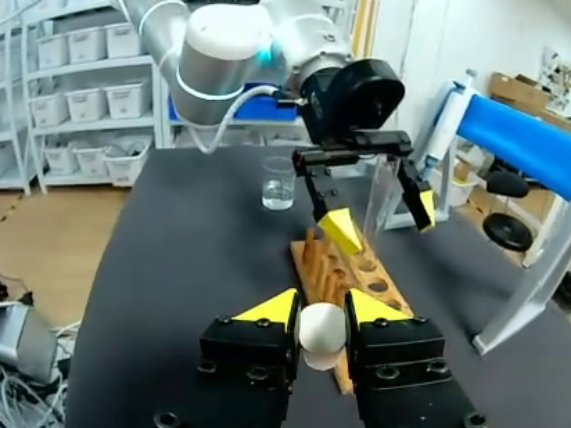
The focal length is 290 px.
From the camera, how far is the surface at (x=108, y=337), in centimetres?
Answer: 28 cm from the camera.
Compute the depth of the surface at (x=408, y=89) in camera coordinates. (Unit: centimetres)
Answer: I'd say 246 cm.
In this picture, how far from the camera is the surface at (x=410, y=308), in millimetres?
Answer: The camera is 352 mm from the surface at (x=410, y=308).
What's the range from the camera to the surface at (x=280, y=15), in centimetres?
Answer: It's 31 cm away.
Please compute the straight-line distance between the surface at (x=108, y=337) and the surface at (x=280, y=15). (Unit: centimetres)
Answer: Straight line: 45 cm.
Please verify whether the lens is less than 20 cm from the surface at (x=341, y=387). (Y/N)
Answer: N.
